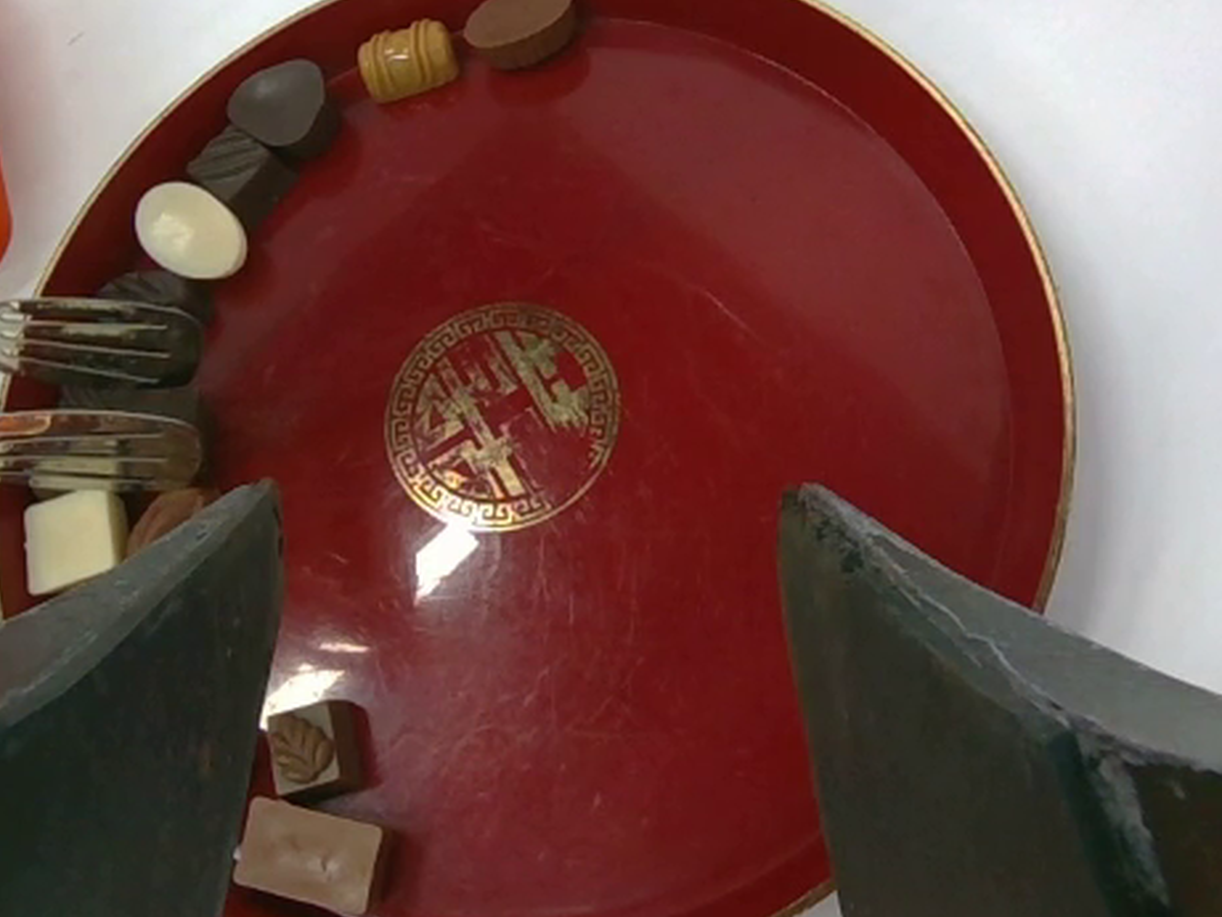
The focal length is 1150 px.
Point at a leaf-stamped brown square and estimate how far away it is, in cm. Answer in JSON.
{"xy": [314, 732], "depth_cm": 29.6}
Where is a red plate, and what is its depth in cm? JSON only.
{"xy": [640, 287], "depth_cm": 33.7}
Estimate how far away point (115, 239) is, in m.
0.37
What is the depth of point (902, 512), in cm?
29.6
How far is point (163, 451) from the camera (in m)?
0.33
